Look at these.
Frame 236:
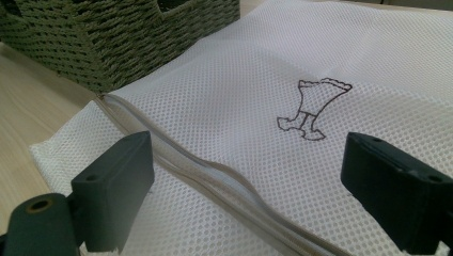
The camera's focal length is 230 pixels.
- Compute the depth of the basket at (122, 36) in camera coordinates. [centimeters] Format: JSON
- {"result_cm": 24.2}
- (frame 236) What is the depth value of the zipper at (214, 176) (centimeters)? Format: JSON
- {"result_cm": 17.4}
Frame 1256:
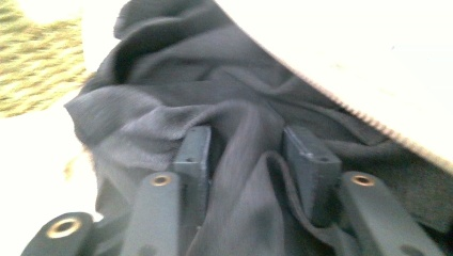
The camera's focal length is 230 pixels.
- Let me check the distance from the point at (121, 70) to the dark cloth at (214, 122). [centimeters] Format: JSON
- {"result_cm": 7.2}
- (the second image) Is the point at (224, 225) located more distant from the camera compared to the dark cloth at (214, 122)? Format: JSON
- {"result": false}
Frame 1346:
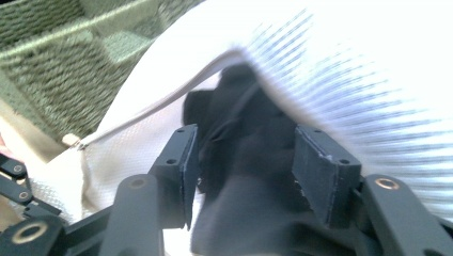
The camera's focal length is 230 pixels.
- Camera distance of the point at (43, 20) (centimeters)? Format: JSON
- {"result_cm": 48.4}
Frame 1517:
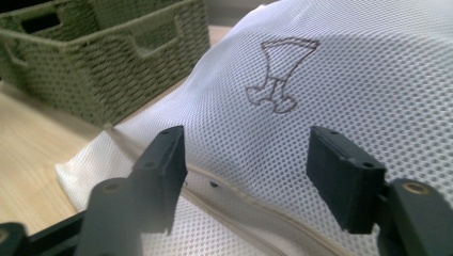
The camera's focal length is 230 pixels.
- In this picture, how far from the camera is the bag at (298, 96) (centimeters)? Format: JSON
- {"result_cm": 18.0}
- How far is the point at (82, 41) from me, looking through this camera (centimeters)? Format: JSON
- {"result_cm": 26.3}
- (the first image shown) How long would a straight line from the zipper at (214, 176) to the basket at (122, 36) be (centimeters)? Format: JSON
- {"result_cm": 17.9}
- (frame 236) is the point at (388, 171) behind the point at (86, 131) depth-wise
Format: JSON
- {"result": false}
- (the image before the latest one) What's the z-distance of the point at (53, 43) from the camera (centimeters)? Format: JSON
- {"result_cm": 20.9}
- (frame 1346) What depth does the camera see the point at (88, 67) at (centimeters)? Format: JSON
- {"result_cm": 24.3}
